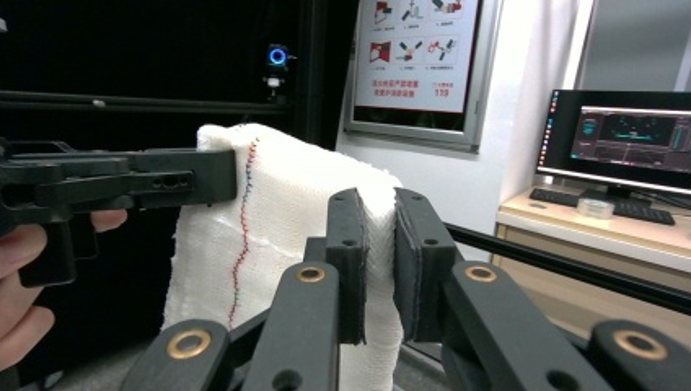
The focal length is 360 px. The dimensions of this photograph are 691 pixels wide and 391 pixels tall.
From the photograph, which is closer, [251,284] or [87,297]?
[251,284]

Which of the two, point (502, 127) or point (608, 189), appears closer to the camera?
point (502, 127)

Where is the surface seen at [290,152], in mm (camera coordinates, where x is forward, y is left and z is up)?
(154, 23, 19)

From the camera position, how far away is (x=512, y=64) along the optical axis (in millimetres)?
1154

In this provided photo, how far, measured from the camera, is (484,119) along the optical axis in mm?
1237

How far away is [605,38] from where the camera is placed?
1.504m

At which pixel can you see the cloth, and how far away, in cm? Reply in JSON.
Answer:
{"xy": [277, 212], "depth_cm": 15.1}

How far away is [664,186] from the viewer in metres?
1.265

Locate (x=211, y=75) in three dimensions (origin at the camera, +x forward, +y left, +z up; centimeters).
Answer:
(120.8, 45.8, 40.9)

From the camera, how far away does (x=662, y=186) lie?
1.268 meters

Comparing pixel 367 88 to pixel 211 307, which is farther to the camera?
pixel 367 88

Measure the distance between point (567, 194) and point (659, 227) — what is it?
304mm

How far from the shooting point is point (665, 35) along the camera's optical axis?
138.2cm

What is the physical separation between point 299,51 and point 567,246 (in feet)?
3.808

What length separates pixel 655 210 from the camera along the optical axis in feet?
4.031

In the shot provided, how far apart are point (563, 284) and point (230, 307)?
1318 mm

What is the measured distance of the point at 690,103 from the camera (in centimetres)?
119.6

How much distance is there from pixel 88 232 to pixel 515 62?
1278mm
